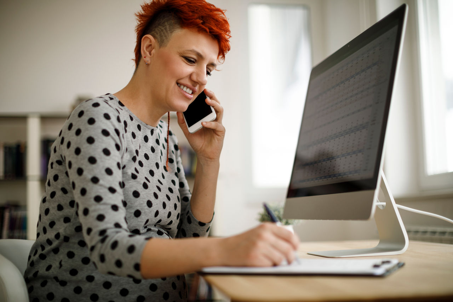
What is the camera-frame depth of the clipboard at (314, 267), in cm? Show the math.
Opposite edges: (207, 267), (396, 270)
Physical size across the view ≈ 31.1 cm
Size in pixels = √((396 - 207)² + (270 - 267)²) = 189 px
Focal length ≈ 360 px
Distance from the camera = focal length × physical size / size in pixels = 360 × 31.1 / 189 = 59.2 cm
